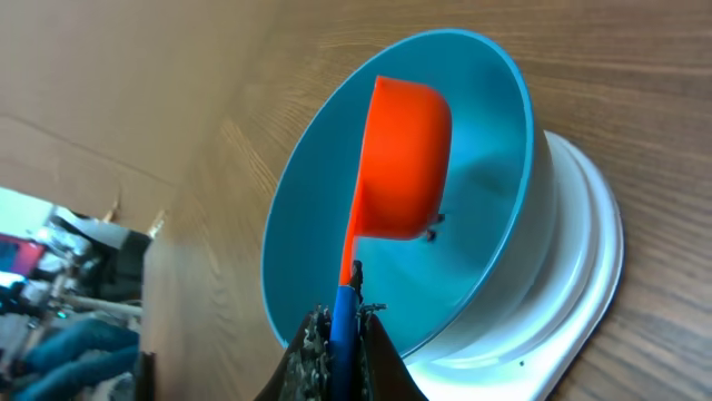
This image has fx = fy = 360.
What's the camera depth reading for the surface at (27, 218) in cm? 248.2
Say which is nearer to the lens: the surface at (138, 121) or the surface at (661, 381). surface at (661, 381)
Tell me which of the surface at (283, 76) and the surface at (587, 124) is more distant from the lens. surface at (283, 76)
Where along the depth axis is the surface at (467, 56), counting from the camera in cm? 16.8
Estimate the camera's range to the surface at (325, 240). Measure in cm. 24.2
Tell me how far it is between the surface at (587, 124) and the surface at (283, 76). Measure in cm. 54.9
